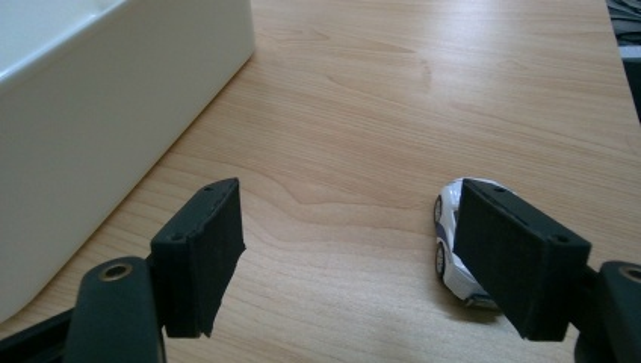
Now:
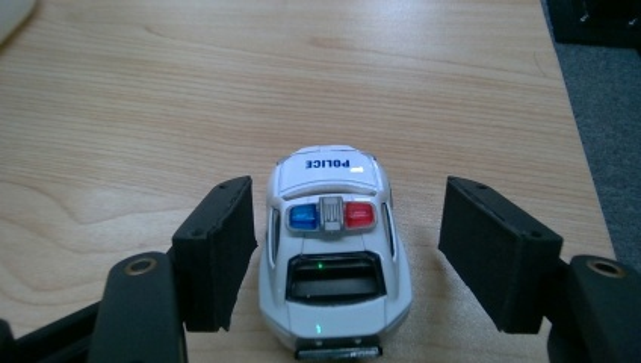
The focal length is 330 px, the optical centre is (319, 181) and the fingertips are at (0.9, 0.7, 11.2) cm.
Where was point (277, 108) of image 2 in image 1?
[430, 148]
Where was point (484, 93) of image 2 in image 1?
[585, 159]
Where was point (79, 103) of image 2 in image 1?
[289, 124]
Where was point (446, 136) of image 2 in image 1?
[555, 186]
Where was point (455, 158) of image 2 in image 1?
[563, 202]
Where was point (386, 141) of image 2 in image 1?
[510, 182]
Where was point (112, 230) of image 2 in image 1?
[323, 211]
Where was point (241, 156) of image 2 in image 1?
[408, 177]
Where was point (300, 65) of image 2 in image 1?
[444, 120]
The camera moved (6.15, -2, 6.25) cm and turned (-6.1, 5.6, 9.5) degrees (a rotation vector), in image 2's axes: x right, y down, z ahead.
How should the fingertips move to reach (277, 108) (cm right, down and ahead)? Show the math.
Match in image 1: (430, 148)
Lens distortion: small
Corrected for the turn = (430, 148) rotated by (6.1, -5.6, -9.5) degrees = (387, 98)
Shift in x = 387 - 277 = 110 px
Pixels from centre = 387 - 319 = 68 px
Depth = (focal length × move right - pixels from centre × move ahead) / shift = (330 × 6.15 - 68 × 6.25) / 110 = (2029.5 - 425) / 110 = 1604.5 / 110 = 14.6 cm
Right of the camera = (x - centre x) × depth / focal length = (277 - 319) × 14.6 / 330 = -1.9 cm
Down from the camera = (y - centre y) × depth / focal length = (108 - 181) × 14.6 / 330 = -3.2 cm
From the fingertips = (right, down, depth) - fingertips = (-1.9, -3.2, 14.6) - (0.9, 0.7, 11.2) = (-2.8, -3.9, 3.4) cm
Would closing now pinch that exact spot? no
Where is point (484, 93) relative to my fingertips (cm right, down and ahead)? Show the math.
Match in image 1: (585, 159)
Lens distortion: small
Corrected for the turn = (585, 159) rotated by (6.1, -5.6, -9.5) degrees = (530, 87)
Shift in x = 530 - 484 = 46 px
Pixels from centre = 530 - 319 = 211 px
Depth = (focal length × move right - pixels from centre × move ahead) / shift = (330 × 6.15 - 211 × 6.25) / 46 = (2029.5 - 1318.75) / 46 = 710.75 / 46 = 15.5 cm
Right of the camera = (x - centre x) × depth / focal length = (484 - 319) × 15.5 / 330 = 7.8 cm
Down from the camera = (y - centre y) × depth / focal length = (93 - 181) × 15.5 / 330 = -4.1 cm
From the fingertips = (right, down, depth) - fingertips = (7.8, -4.1, 15.5) - (0.9, 0.7, 11.2) = (6.9, -4.8, 4.3) cm
Would closing now pinch that exact spot? no
